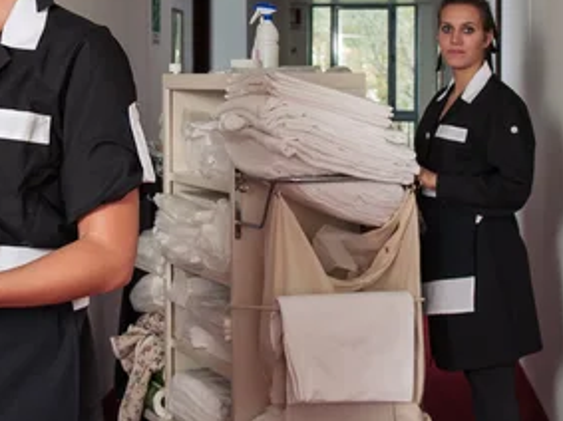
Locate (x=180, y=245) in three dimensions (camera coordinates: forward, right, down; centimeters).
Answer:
(345, -30, 10)

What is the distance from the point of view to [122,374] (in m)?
4.56

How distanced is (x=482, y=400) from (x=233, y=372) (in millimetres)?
710

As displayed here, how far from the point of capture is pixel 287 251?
2.96 m

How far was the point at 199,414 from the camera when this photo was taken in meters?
3.44

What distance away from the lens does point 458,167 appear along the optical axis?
329 centimetres

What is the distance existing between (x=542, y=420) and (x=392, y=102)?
1334 centimetres

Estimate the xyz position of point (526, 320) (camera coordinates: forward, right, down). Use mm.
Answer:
(3240, 652, 294)

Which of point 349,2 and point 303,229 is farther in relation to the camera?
point 349,2

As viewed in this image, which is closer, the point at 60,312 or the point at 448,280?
the point at 60,312

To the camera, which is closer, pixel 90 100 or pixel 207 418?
pixel 90 100

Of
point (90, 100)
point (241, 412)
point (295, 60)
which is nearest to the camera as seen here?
point (90, 100)

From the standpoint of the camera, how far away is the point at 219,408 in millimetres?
3378

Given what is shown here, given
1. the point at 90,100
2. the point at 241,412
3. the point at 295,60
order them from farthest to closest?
the point at 295,60
the point at 241,412
the point at 90,100

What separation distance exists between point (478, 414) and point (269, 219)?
850mm

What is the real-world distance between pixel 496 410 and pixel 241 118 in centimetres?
108

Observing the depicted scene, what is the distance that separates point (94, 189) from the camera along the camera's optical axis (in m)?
1.41

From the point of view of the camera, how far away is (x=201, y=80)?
345 cm

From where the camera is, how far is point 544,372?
435 centimetres

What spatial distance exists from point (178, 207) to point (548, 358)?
4.87 ft

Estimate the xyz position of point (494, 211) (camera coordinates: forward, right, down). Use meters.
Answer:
(3.20, 0.56, 0.00)

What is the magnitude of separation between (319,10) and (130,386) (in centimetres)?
1366

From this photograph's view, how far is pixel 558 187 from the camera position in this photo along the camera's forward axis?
12.7 feet
